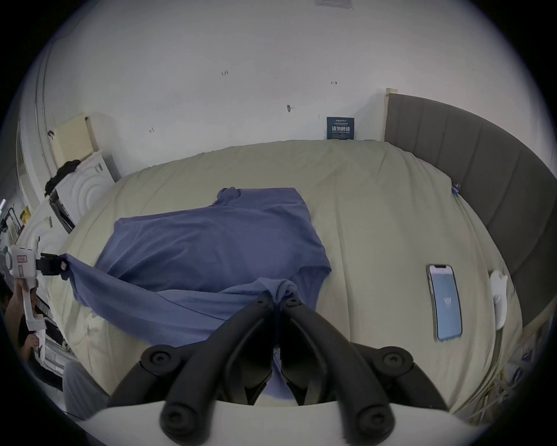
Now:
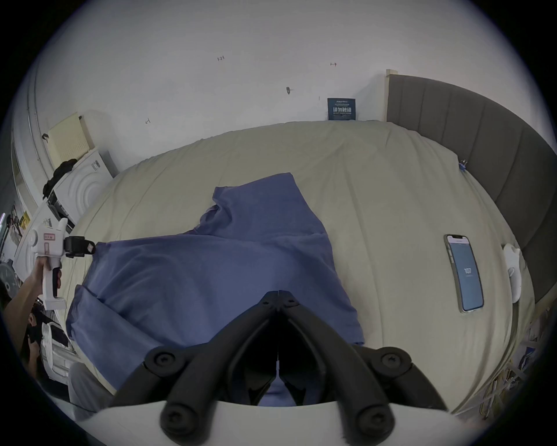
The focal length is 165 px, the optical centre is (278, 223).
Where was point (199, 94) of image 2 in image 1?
[204, 108]
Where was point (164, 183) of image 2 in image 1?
[164, 196]
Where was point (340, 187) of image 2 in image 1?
[323, 213]
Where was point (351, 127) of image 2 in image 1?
[348, 147]
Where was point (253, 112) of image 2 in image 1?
[254, 129]
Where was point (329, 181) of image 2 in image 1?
[314, 206]
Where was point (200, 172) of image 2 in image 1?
[198, 188]
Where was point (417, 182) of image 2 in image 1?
[402, 208]
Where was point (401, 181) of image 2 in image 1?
[385, 208]
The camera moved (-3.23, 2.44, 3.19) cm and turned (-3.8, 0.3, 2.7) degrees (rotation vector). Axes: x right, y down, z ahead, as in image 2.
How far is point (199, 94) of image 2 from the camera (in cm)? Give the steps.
Match in image 1: (204, 108)
Lens distortion: too large to triangulate
Estimated depth ~ 72.2 cm
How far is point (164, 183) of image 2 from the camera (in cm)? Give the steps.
Match in image 1: (164, 196)
Lens distortion: too large to triangulate
Estimated depth ~ 48.1 cm
